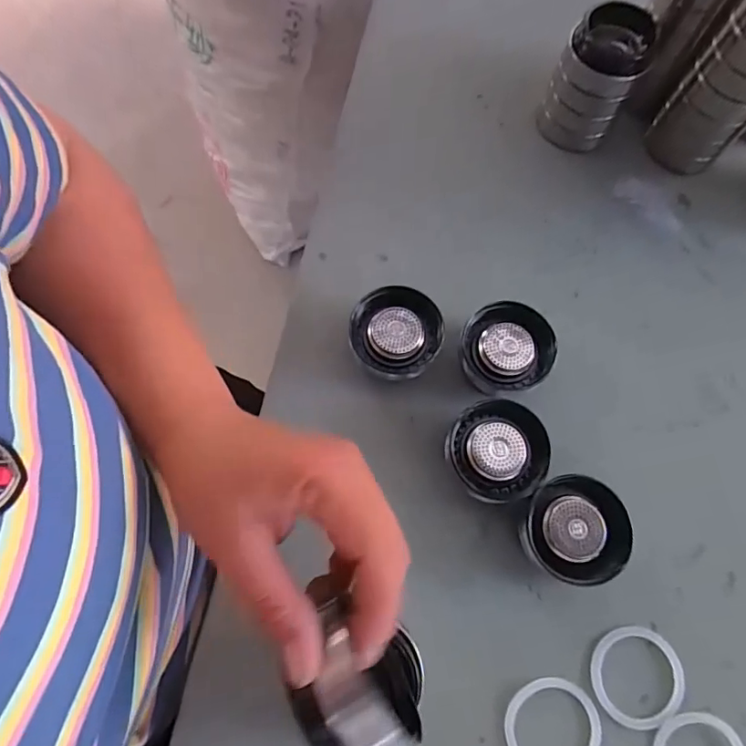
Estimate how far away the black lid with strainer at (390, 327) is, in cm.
38.4
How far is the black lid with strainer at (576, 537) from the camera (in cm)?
34.1
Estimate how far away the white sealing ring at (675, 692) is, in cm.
32.9
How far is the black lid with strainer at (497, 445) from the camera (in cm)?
35.7
